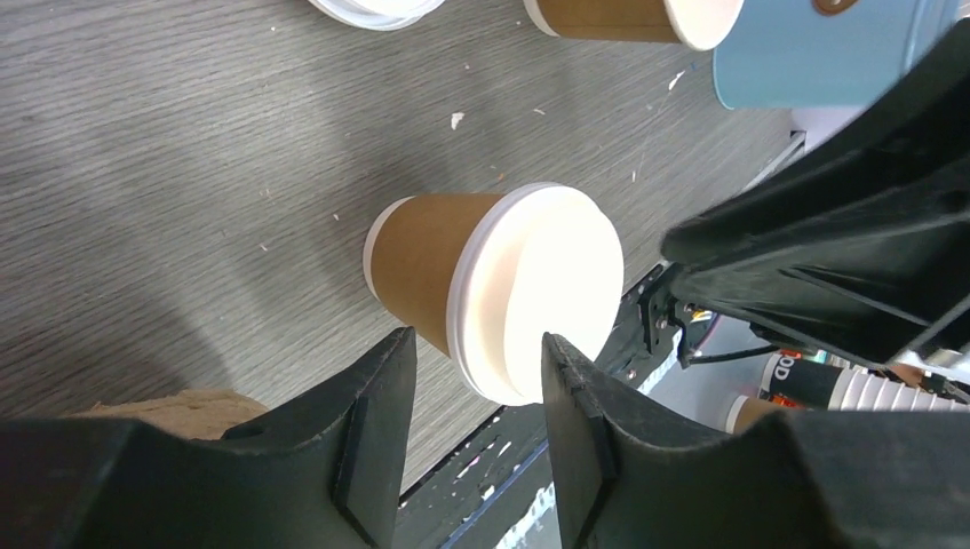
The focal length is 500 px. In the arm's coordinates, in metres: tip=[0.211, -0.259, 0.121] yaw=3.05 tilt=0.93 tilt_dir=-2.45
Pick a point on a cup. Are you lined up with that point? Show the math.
Cup: at (493, 268)
Spot straight below the gripper: (315, 271)
Gap right in the image ≈ 0.019 m
Gap up in the image ≈ 0.016 m
Image right, in the arm's axes = (cos(yaw), sin(yaw)) = (cos(3.05), sin(3.05)) = (-0.996, 0.091)
Image up, in the arm's axes = (-sin(yaw), cos(yaw)) = (-0.091, -0.996)
Move = gap right · image right + gap up · image up = 0.019 · (-0.996, 0.091) + 0.016 · (-0.091, -0.996) = (-0.020, -0.014) m
Goal = tip + move = (0.211, -0.259) + (-0.020, -0.014) = (0.191, -0.273) m
Distance to move = √((-0.020)² + (-0.014)²) = 0.024 m
Lined up (within 0.02 m)? 0.024 ≥ 0.02, so no
